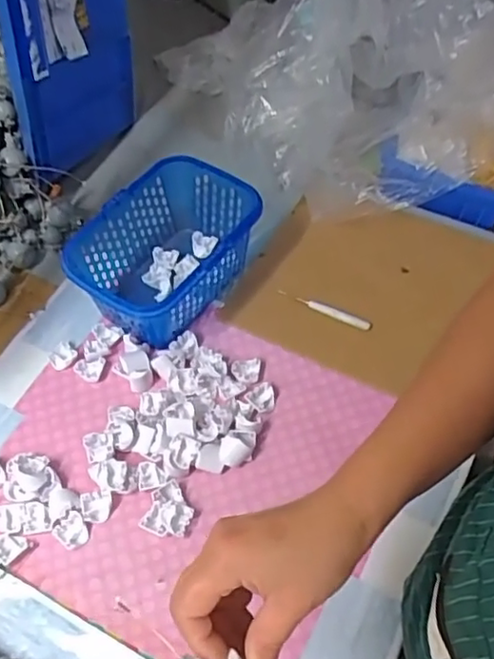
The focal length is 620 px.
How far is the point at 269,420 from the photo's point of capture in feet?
2.301

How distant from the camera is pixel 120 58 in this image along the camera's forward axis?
0.917 metres

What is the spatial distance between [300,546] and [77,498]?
371 mm

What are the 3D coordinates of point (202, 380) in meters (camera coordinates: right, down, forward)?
(-0.052, 0.060, 0.712)

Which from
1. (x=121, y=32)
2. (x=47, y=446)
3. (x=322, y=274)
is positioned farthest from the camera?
(x=121, y=32)

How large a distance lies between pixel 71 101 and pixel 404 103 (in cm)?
43.6

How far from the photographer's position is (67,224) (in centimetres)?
84.3

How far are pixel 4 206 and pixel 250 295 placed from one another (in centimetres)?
35.5

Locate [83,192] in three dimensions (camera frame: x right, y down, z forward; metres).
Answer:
(-0.236, -0.196, 0.910)

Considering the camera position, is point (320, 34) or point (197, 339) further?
point (320, 34)

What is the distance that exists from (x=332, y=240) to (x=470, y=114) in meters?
0.212

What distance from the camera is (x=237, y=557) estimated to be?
0.328 m

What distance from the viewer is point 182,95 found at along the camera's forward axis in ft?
3.321

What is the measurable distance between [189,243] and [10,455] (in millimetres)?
375

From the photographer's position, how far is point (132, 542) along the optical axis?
0.624m

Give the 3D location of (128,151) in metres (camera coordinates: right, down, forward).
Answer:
(-0.180, -0.266, 0.959)

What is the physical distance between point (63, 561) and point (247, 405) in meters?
0.258

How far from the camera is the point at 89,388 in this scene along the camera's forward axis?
28.60 inches

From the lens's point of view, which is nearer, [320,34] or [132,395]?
[132,395]

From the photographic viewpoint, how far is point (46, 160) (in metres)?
0.865

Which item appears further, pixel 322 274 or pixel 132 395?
pixel 322 274

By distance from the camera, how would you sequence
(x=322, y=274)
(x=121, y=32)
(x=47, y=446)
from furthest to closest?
(x=121, y=32)
(x=322, y=274)
(x=47, y=446)

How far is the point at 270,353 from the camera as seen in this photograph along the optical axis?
2.449ft
